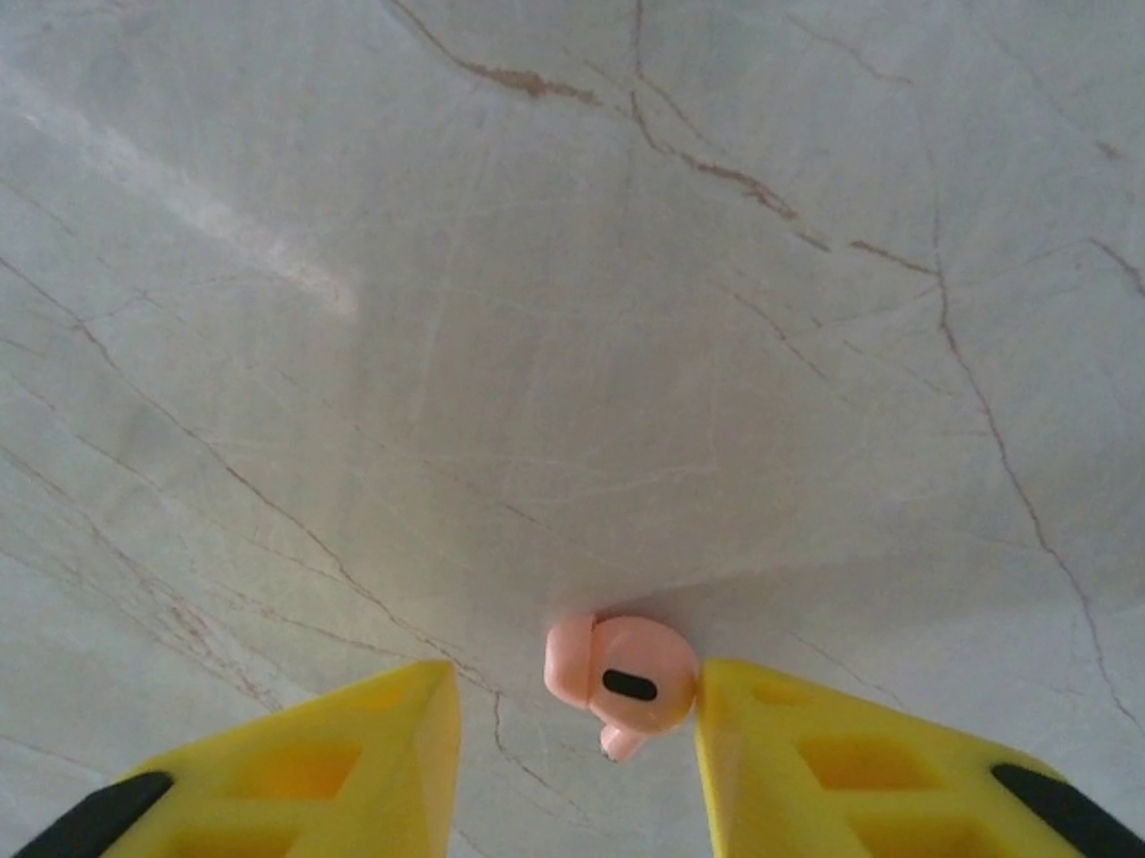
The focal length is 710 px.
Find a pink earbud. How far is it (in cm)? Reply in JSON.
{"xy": [627, 669], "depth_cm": 9.6}
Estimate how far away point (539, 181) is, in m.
0.069
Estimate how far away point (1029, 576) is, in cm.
9.6
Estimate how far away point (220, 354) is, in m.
0.080
